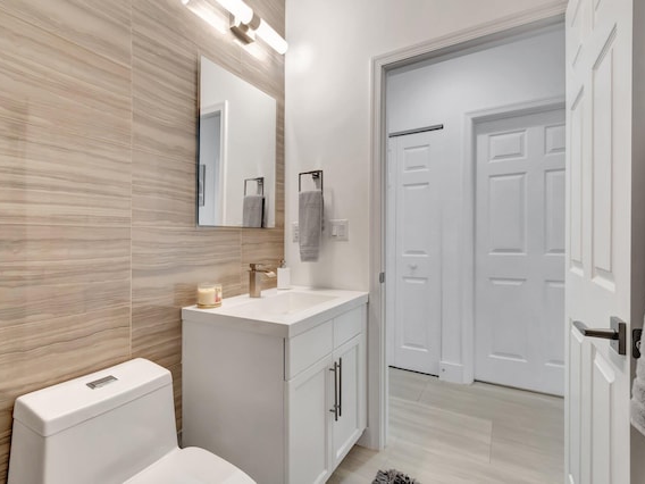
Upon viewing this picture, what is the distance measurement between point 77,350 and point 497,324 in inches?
99.2

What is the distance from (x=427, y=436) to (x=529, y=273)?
1.32 m

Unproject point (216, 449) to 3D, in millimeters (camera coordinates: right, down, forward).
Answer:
(-410, 798, 1298)

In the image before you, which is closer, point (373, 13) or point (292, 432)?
point (292, 432)

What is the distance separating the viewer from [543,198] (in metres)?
2.34

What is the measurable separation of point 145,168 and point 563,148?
97.9 inches

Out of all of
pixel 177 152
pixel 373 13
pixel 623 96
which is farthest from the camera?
pixel 373 13

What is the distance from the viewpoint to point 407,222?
2.75 metres

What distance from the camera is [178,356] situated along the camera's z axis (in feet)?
4.60

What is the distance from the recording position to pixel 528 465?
5.35 ft

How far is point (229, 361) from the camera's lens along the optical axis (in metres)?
1.27

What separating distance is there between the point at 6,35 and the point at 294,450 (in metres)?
1.54

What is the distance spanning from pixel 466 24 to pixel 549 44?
3.62 feet

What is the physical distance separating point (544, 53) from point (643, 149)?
82.2 inches

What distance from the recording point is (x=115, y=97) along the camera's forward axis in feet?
3.86

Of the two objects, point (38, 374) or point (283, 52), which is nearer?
point (38, 374)

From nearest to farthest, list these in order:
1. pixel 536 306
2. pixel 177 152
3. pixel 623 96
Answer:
pixel 623 96 < pixel 177 152 < pixel 536 306

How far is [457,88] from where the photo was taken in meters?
2.53

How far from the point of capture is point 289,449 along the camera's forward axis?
116 cm

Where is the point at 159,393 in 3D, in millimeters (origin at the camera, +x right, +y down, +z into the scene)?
(-525, 488, 1080)

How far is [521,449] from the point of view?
175cm

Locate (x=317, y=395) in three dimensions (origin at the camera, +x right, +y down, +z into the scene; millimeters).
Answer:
(-22, 605, 1336)
